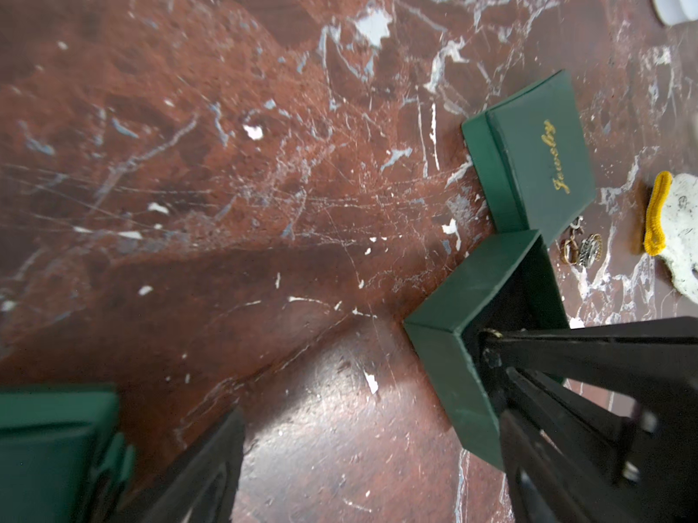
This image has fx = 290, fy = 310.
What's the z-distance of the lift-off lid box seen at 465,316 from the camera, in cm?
12 centimetres

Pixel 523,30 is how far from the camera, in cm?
19 centimetres

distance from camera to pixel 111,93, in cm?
10 centimetres

